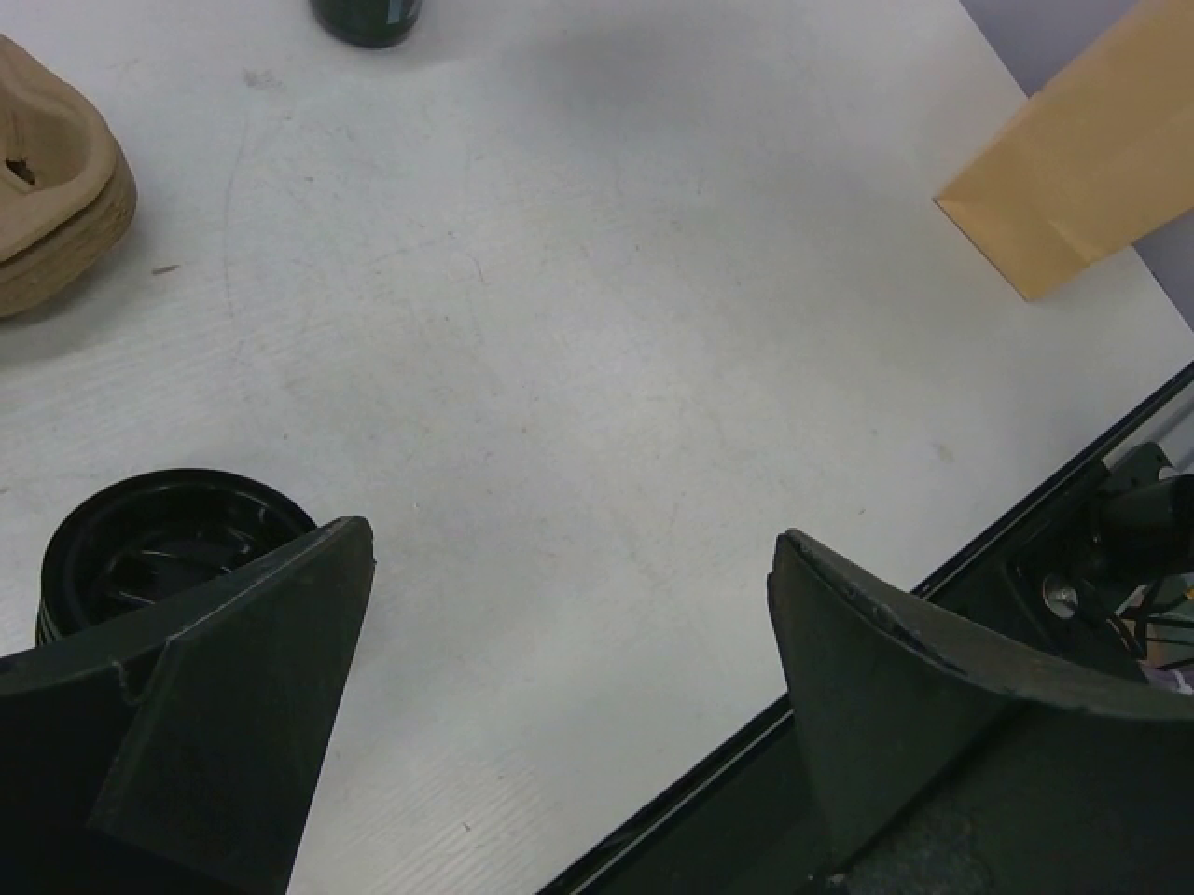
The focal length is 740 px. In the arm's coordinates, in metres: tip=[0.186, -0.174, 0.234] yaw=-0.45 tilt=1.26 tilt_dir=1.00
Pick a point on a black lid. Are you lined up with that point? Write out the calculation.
Black lid: pixel (155, 536)
Where the gripper would land if lowered straight down: (426, 643)
Error right in the image ≈ -0.109 m
Error up in the image ≈ 0.027 m
Image right, in the arm's axes = (cos(yaw), sin(yaw)) = (cos(-0.45), sin(-0.45)) = (0.900, -0.435)
Image up, in the arm's axes = (-sin(yaw), cos(yaw)) = (0.435, 0.900)
Move = error right × image right + error up × image up = -0.109 × (0.900, -0.435) + 0.027 × (0.435, 0.900) = (-0.086, 0.072) m
Target = tip + move = (0.186, -0.174) + (-0.086, 0.072) = (0.100, -0.102) m
Distance to move = √((-0.086)² + 0.072²) = 0.112 m
Lined up (within 0.02 m)? 0.112 ≥ 0.02, so no
